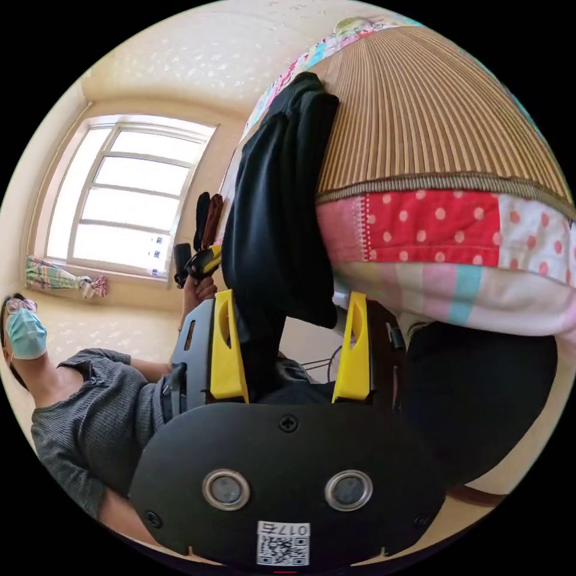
Please tell me the depth of point (x=165, y=310) as seen from the camera. Answer in a sentence.
Answer:
I'd estimate 1.7 m.
Estimate how far from the lens point (x=162, y=250) is. Answer in a sentence.
Answer:
I'd say 1.6 m.
Depth estimate for point (x=160, y=255), please. Tell me briefly.
Answer:
Approximately 1.6 m.
Which lies at a shorter distance from the camera: point (x=212, y=219) or point (x=229, y=148)? Tell me briefly.
Answer:
Point (x=212, y=219), I think.
Find the distance between point (x=185, y=216) and the camera. Tell me briefly.
Answer:
1.5 m or so.
Work out how far point (x=209, y=235) is from the camera's viewpoint. Answer in a sentence.
Answer:
I'd estimate 0.9 m.
